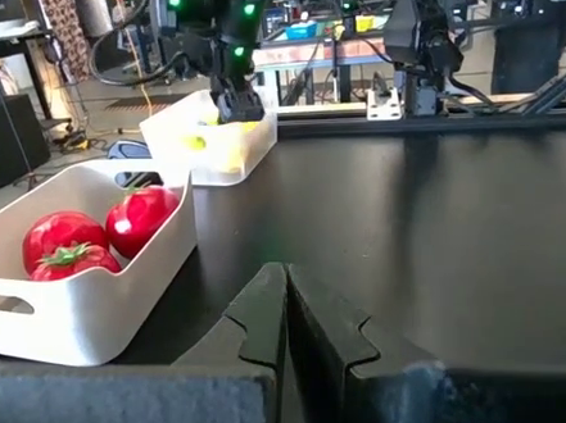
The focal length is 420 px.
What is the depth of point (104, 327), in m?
0.277
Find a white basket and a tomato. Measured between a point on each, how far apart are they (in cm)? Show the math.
White basket: at (91, 306), depth: about 26.4 cm
Tomato: at (66, 228), depth: about 34.2 cm
Gap in the image plane: about 6.9 cm
Depth gap = 34.2 - 26.4 = 7.8 cm
Total distance = sqrt(gap in the image plane^2 + depth gap^2) = sqrt(6.9^2 + 7.8^2) = 10.4 cm
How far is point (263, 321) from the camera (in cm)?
7.2
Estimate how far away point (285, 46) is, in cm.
159.9
